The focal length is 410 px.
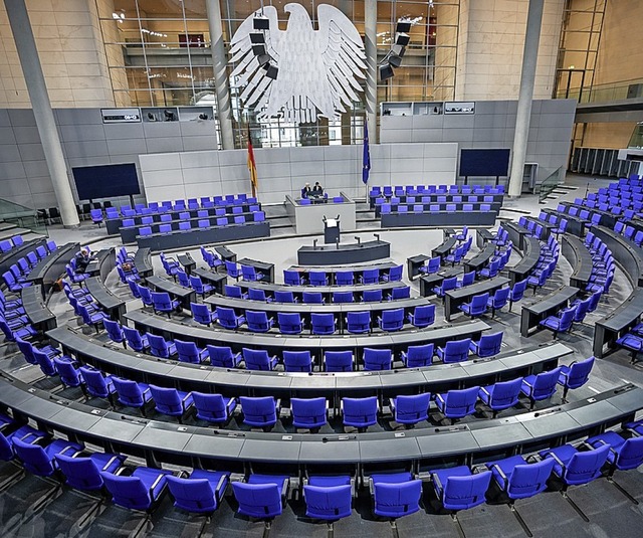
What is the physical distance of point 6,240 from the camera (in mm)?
14766

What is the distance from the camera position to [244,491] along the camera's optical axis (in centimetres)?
442

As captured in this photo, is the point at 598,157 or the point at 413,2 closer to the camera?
the point at 413,2

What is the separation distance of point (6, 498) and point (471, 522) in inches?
235

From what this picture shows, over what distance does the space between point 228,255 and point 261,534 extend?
10.2 metres

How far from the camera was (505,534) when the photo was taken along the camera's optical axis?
4727 millimetres

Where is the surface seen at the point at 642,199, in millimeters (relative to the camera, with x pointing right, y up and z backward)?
(13580, 2933, -17312)

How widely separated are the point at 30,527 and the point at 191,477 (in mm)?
1997

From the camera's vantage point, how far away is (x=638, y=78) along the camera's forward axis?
79.7 feet

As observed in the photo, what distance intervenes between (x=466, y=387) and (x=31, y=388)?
6893mm

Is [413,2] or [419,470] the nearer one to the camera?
[419,470]

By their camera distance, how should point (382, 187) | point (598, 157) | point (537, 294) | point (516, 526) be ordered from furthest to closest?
point (598, 157) > point (382, 187) > point (537, 294) > point (516, 526)

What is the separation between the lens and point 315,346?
7.61 metres

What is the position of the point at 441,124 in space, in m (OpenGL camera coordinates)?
(7.15, 8.61, -24.36)

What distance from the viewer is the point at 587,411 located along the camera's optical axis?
5.45 meters

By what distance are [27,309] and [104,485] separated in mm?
6489

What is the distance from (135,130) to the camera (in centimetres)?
2166

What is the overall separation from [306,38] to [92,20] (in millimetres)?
11198

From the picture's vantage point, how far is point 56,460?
196 inches

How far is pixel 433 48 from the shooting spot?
27000mm

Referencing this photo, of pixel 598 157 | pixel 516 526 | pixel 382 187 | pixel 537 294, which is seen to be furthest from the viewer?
pixel 598 157

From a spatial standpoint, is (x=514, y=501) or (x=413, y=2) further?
(x=413, y=2)

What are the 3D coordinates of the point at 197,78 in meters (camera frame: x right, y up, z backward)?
(-7.40, 11.33, -24.42)
